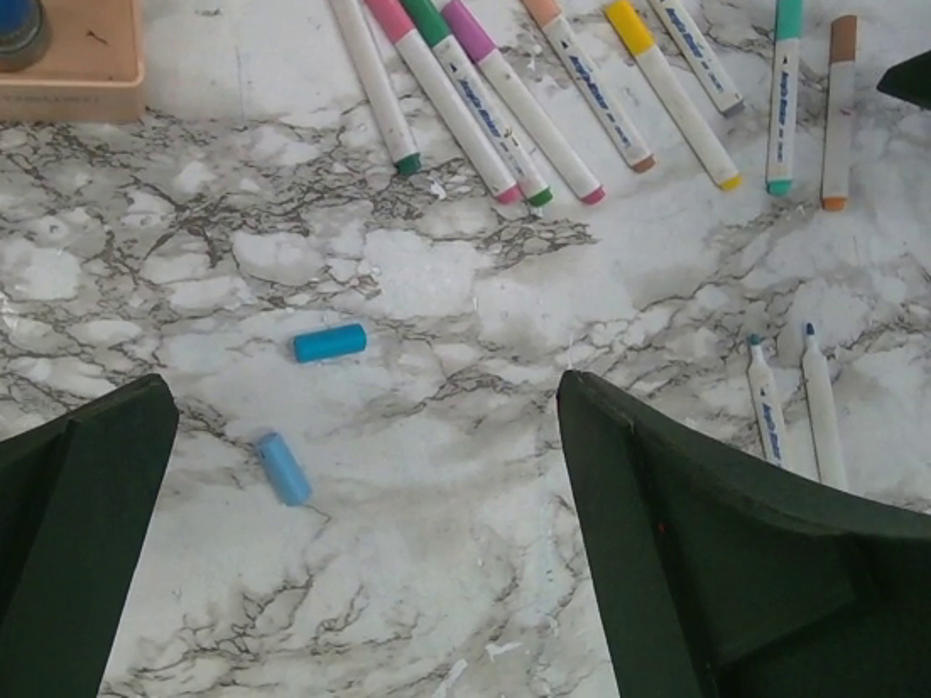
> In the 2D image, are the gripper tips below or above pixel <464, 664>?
In the 2D image, the gripper tips are above pixel <464, 664>.
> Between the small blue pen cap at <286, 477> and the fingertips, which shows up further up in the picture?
In the picture, the fingertips appear further up.
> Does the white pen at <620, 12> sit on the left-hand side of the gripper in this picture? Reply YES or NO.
NO
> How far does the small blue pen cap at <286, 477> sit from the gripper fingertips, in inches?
The fingertips are 5.7 inches from the small blue pen cap at <286, 477>.
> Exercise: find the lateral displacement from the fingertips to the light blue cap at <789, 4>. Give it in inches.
9.6 inches right, approximately.
